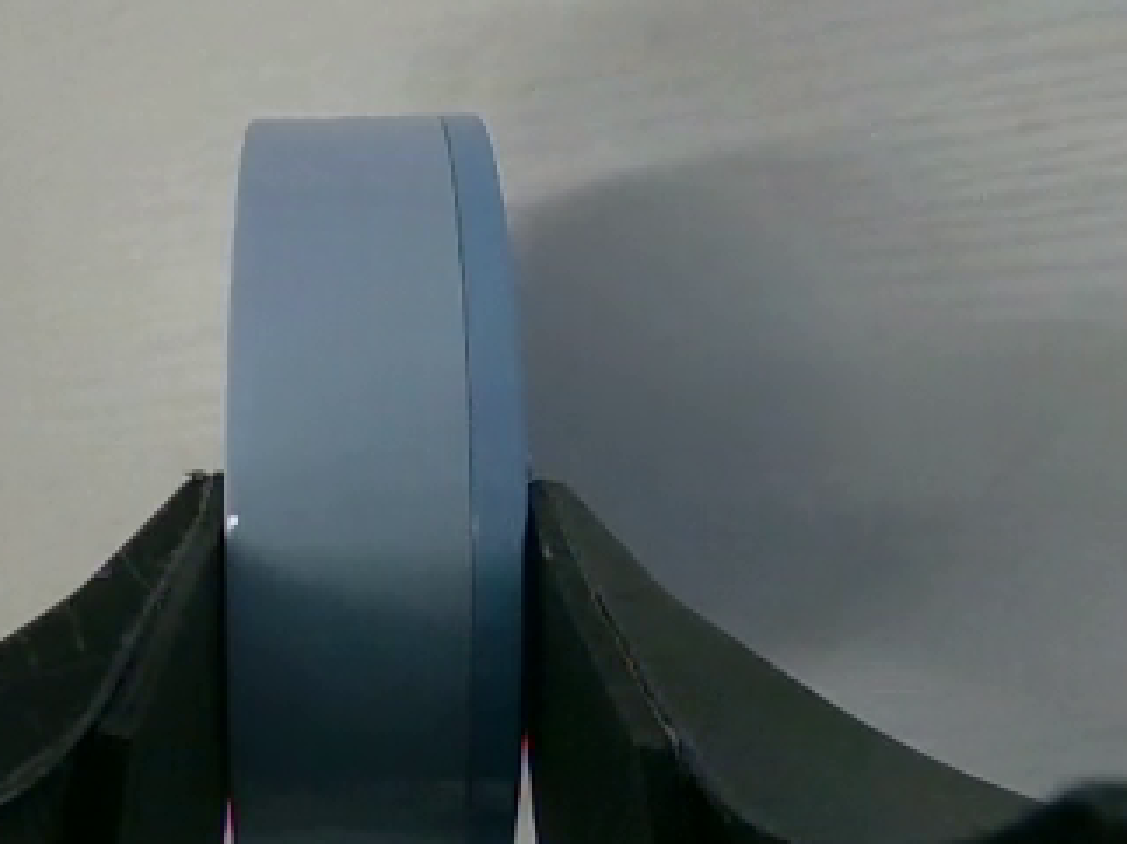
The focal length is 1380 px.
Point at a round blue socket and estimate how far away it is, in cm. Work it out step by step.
Location: (379, 471)
Edge pixels: (229, 532), (523, 532)
Span in the image = 523 - 229 = 294 px
Physical span ~ 2.6 cm
Depth = focal length * physical span / span in the image = 1380 * 2.6 / 294 = 12.2 cm
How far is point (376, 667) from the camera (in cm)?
12.1
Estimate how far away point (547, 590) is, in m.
0.117
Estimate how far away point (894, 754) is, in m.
0.077
